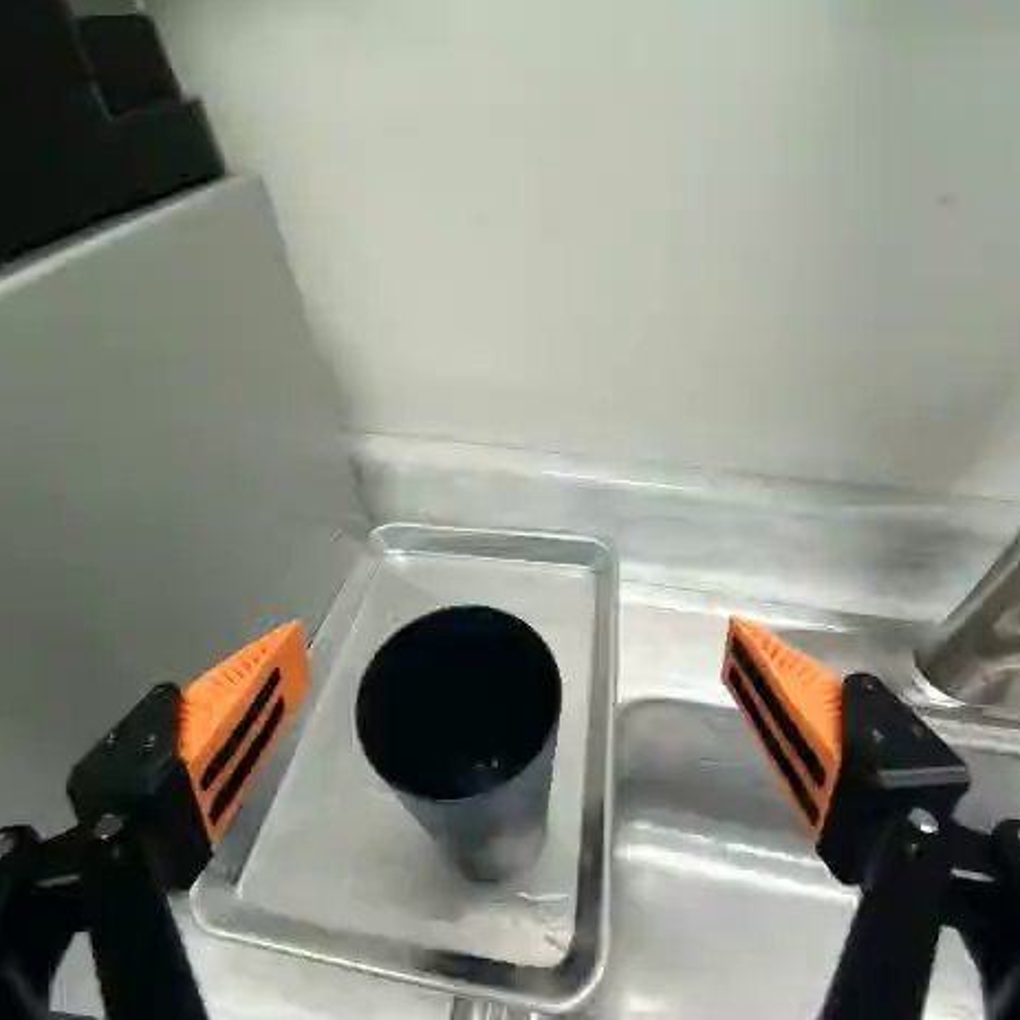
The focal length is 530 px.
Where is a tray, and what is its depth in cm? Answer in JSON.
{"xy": [324, 875], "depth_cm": 32.0}
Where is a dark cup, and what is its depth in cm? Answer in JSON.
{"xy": [461, 688], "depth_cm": 28.4}
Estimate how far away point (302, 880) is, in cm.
31.8
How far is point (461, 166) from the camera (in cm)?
33.2
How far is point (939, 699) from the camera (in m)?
0.376
